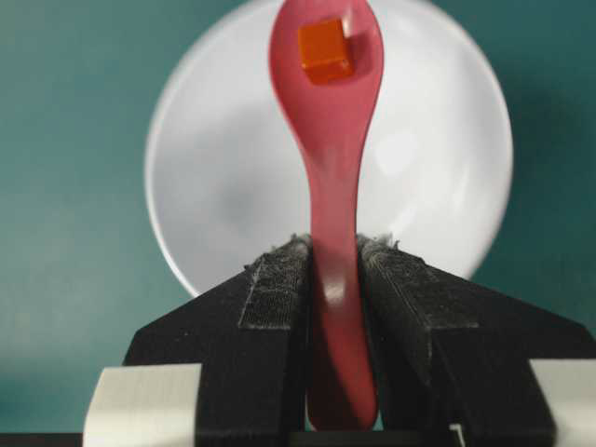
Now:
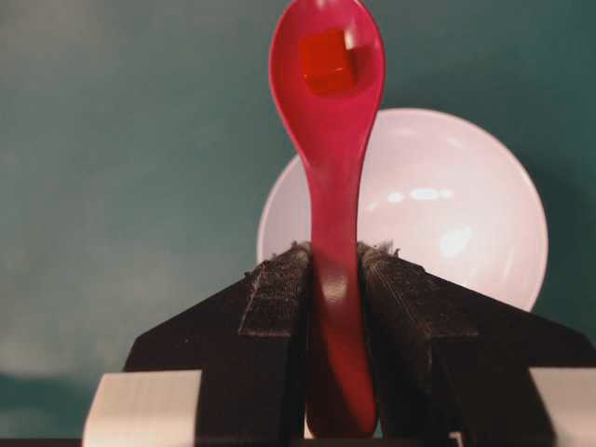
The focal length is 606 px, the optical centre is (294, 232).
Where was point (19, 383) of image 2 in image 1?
out of view
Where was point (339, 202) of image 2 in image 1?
moved
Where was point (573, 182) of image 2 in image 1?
[541, 82]
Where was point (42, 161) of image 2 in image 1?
out of view
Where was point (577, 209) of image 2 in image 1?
[548, 115]
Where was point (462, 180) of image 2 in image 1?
[404, 82]
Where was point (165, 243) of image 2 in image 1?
[54, 191]
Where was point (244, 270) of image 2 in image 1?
[149, 217]
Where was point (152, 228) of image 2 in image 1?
[38, 174]
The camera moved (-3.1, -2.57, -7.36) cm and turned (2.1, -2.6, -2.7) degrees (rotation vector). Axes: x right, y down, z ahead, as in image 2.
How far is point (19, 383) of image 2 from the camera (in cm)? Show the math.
In image 1: out of view, so can't triangulate
Estimated depth: about 44.2 cm
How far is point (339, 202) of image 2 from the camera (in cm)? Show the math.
In image 1: it moved, so can't triangulate
Estimated depth: about 15.2 cm
